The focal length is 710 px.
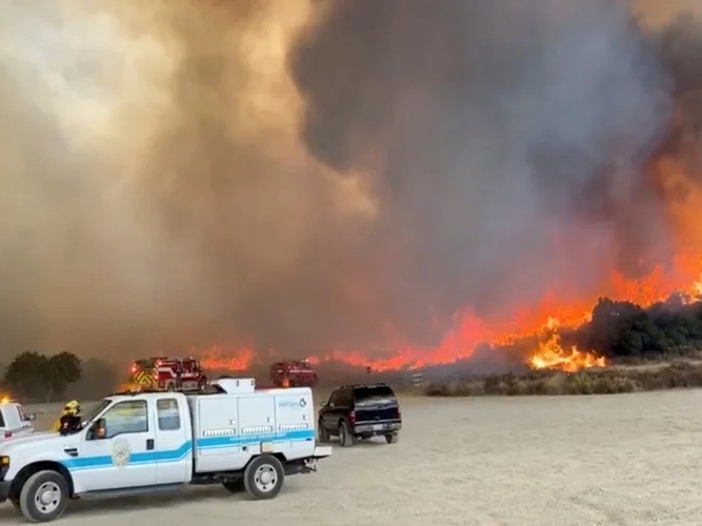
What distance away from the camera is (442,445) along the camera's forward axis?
64.8ft

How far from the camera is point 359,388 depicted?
74.4 ft

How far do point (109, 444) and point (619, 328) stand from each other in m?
44.3

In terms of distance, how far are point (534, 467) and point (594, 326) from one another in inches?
1537

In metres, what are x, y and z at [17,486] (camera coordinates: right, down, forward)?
(-5.46, 3.66, 11.65)

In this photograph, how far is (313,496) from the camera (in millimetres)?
12970

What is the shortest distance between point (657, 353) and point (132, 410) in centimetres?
4324

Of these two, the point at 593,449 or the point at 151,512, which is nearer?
the point at 151,512

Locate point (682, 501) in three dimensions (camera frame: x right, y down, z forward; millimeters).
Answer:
(4936, 3550, 10477)

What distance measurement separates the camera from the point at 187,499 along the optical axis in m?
13.5

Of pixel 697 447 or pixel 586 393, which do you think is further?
pixel 586 393

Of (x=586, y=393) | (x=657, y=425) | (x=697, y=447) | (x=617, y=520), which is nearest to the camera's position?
(x=617, y=520)

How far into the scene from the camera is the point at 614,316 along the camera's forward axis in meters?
50.4

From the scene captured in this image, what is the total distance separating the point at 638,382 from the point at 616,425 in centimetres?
1779

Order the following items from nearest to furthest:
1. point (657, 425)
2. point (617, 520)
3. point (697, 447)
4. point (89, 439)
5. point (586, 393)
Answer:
point (617, 520)
point (89, 439)
point (697, 447)
point (657, 425)
point (586, 393)

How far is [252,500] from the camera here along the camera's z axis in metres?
12.9

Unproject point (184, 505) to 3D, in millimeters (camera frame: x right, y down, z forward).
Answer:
(-2988, 4362, 12765)

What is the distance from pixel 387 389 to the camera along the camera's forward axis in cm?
2264

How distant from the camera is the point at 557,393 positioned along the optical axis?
4001 cm

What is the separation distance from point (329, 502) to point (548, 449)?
7.31 metres

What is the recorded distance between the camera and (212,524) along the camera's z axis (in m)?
10.8

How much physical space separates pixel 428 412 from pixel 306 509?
22199 mm

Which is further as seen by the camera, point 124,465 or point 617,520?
point 124,465
